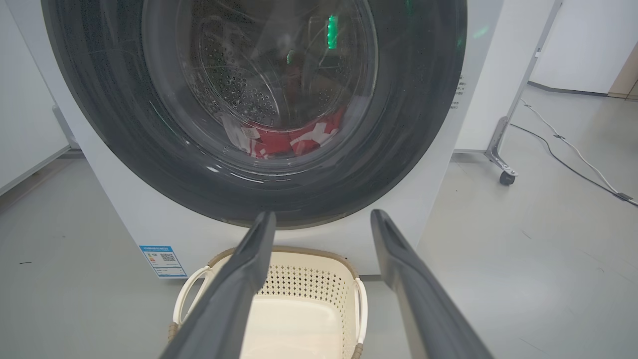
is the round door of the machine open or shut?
it's shut
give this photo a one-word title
laundry
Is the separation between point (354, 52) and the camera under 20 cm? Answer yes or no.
No.
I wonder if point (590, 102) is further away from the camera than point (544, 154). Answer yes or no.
Yes.
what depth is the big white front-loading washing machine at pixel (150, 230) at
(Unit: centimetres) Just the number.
42.4
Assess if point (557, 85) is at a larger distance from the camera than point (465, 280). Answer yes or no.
Yes.
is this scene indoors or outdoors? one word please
indoors
